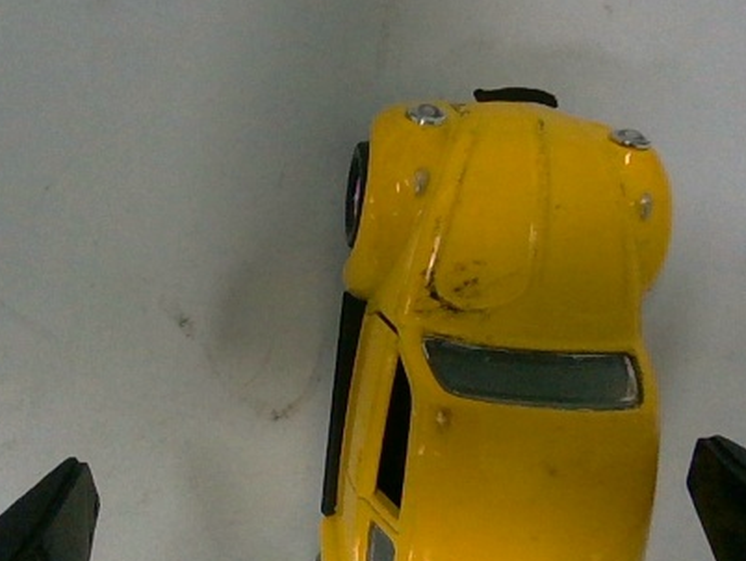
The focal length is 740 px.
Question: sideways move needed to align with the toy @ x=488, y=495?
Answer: 1.4 centimetres right

